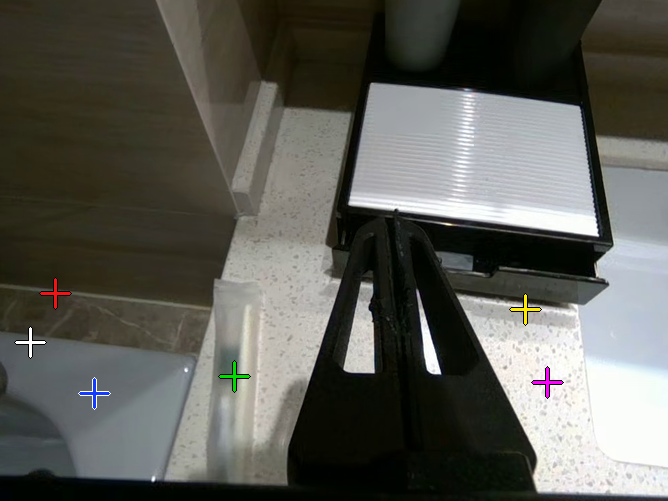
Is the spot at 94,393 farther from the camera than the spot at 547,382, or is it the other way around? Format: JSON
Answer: {"answer": "spot at 94,393"}
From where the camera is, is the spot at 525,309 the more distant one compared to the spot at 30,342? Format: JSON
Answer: {"answer": false}
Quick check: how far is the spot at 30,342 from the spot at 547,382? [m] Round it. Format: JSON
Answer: {"answer_m": 0.64}
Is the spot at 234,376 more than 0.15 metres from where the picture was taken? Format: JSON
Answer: {"answer": true}
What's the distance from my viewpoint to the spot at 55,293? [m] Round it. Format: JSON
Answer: {"answer_m": 0.68}
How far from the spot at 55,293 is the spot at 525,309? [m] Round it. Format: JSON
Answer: {"answer_m": 0.65}
